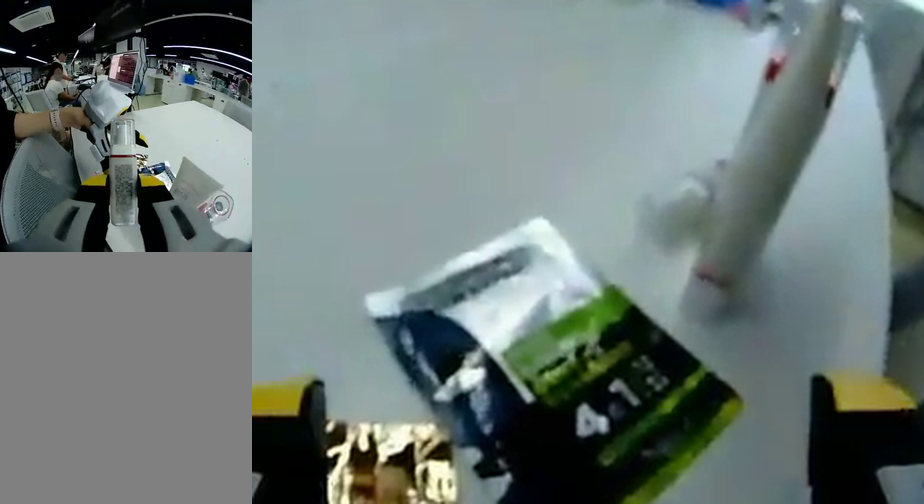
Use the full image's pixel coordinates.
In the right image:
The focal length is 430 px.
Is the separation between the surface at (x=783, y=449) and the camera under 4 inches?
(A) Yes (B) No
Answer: B
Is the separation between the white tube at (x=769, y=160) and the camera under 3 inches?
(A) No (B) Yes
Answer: A
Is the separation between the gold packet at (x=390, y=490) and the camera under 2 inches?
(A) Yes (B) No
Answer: B
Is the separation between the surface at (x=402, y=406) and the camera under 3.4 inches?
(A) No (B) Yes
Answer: A
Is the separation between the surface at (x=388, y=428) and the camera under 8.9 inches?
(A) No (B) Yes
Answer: B
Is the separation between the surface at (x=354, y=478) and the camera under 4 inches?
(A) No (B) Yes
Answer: A
